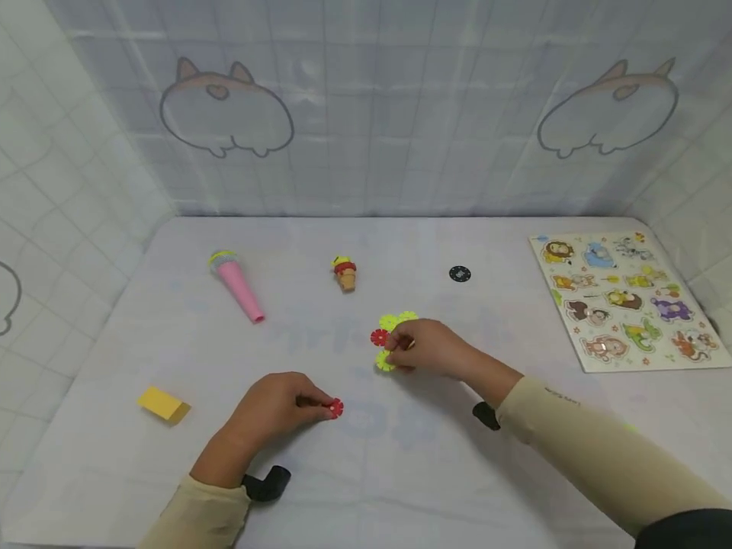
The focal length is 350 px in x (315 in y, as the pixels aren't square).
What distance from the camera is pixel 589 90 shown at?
0.532m

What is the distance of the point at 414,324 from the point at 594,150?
1.593 ft

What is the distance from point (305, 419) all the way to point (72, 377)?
0.382 meters

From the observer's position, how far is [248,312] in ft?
1.947

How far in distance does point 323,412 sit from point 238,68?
543 mm

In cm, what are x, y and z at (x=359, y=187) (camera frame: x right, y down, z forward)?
(-1.3, -18.6, 68.5)

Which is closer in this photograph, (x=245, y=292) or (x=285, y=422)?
(x=285, y=422)

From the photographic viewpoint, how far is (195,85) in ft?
1.714

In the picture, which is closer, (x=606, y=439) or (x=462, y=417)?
(x=606, y=439)

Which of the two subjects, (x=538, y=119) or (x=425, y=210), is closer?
(x=538, y=119)

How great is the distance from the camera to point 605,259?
642 millimetres

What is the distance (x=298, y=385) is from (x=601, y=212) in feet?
2.322

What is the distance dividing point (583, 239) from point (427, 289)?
32.8 cm

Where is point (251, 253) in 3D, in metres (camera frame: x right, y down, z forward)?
(-0.223, -0.046, 0.694)

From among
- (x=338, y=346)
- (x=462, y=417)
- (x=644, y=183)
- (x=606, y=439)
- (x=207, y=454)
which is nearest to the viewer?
(x=606, y=439)

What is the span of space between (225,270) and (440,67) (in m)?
0.489

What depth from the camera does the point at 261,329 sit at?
1.921ft

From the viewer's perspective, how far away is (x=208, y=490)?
0.358 metres

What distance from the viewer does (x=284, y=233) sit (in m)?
0.734

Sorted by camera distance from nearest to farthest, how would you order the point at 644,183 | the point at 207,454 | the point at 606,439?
the point at 606,439 < the point at 207,454 < the point at 644,183

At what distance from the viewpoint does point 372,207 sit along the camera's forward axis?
2.401 ft

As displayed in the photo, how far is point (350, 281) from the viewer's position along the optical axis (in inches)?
24.71

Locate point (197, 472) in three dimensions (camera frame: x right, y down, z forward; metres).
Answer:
(-0.182, 0.237, 0.384)
